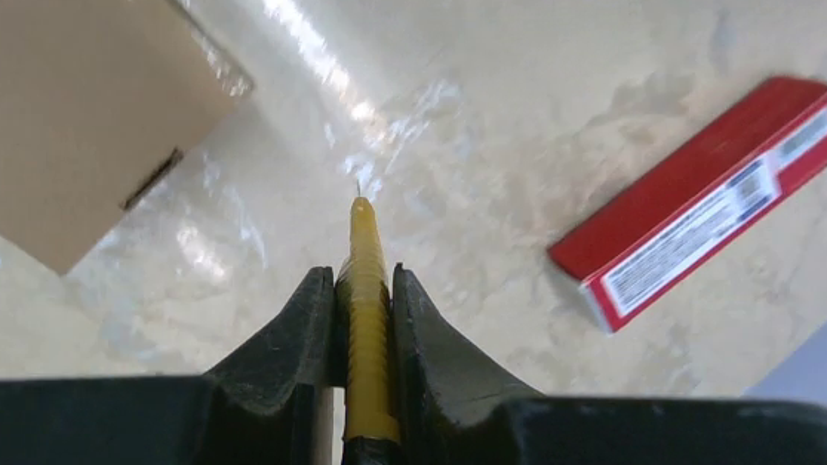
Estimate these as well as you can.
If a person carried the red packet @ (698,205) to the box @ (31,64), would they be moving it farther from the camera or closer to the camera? Closer
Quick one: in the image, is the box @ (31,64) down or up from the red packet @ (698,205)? Up
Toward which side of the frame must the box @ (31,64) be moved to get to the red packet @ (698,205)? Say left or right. Right
